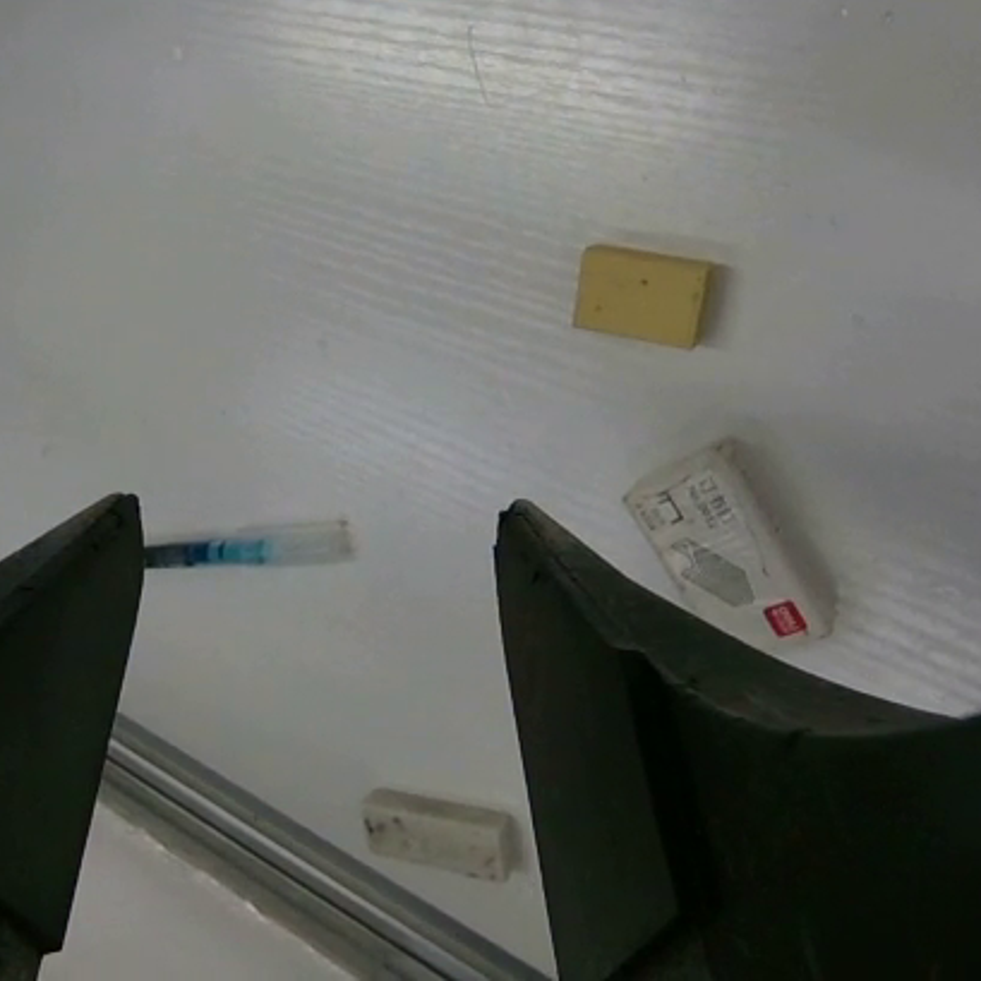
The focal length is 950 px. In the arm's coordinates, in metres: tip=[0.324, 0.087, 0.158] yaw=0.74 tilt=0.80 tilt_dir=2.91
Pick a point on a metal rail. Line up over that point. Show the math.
Metal rail: pixel (356, 915)
Spot straight below the gripper: (587, 366)
Gap right in the image ≈ -0.083 m
Gap up in the image ≈ -0.233 m
Image right, in the arm's axes = (cos(yaw), sin(yaw)) = (cos(0.74), sin(0.74)) = (0.738, 0.674)
Image up, in the arm's axes = (-sin(yaw), cos(yaw)) = (-0.674, 0.738)
Move = gap right × image right + gap up × image up = -0.083 × (0.738, 0.674) + (-0.233) × (-0.674, 0.738) = (0.096, -0.228) m
New position = tip + move = (0.324, 0.087) + (0.096, -0.228) = (0.420, -0.141) m
Length of the move = √(0.096² + (-0.228)²) = 0.247 m
Already lined up (within 0.02 m)? 0.247 ≥ 0.02, so no
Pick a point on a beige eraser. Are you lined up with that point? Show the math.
Beige eraser: pixel (636, 296)
Spot straight below the gripper: (587, 366)
Gap right in the image ≈ 0.016 m
Gap up in the image ≈ 0.022 m
Image right, in the arm's axes = (cos(yaw), sin(yaw)) = (cos(0.74), sin(0.74)) = (0.738, 0.674)
Image up, in the arm's axes = (-sin(yaw), cos(yaw)) = (-0.674, 0.738)
Move = gap right × image right + gap up × image up = 0.016 × (0.738, 0.674) + 0.022 × (-0.674, 0.738) = (-0.003, 0.027) m
New position = tip + move = (0.324, 0.087) + (-0.003, 0.027) = (0.321, 0.114) m
Length of the move = √((-0.003)² + 0.027²) = 0.027 m
Lined up (within 0.02 m)? 0.027 ≥ 0.02, so no
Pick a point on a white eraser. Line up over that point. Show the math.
White eraser: pixel (423, 831)
Spot straight below the gripper: (587, 366)
Gap right in the image ≈ -0.047 m
Gap up in the image ≈ -0.171 m
Image right, in the arm's axes = (cos(yaw), sin(yaw)) = (cos(0.74), sin(0.74)) = (0.738, 0.674)
Image up, in the arm's axes = (-sin(yaw), cos(yaw)) = (-0.674, 0.738)
Move = gap right × image right + gap up × image up = -0.047 × (0.738, 0.674) + (-0.171) × (-0.674, 0.738) = (0.081, -0.158) m
New position = tip + move = (0.324, 0.087) + (0.081, -0.158) = (0.405, -0.071) m
Length of the move = √(0.081² + (-0.158)²) = 0.178 m
Already lined up (within 0.02 m)? 0.178 ≥ 0.02, so no
